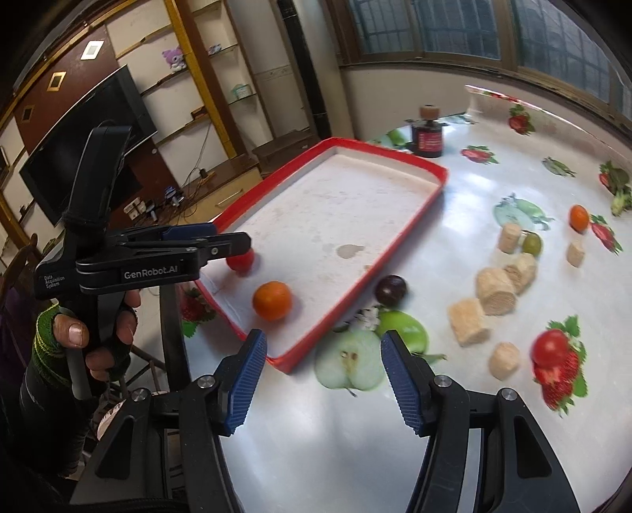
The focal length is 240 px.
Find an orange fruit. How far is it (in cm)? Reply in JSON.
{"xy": [273, 298], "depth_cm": 19.5}
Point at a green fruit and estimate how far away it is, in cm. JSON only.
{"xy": [413, 334], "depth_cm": 18.1}
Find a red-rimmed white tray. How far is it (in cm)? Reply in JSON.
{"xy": [323, 223], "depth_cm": 28.1}
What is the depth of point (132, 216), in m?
1.575
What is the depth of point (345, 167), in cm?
35.0
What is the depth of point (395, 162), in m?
0.315
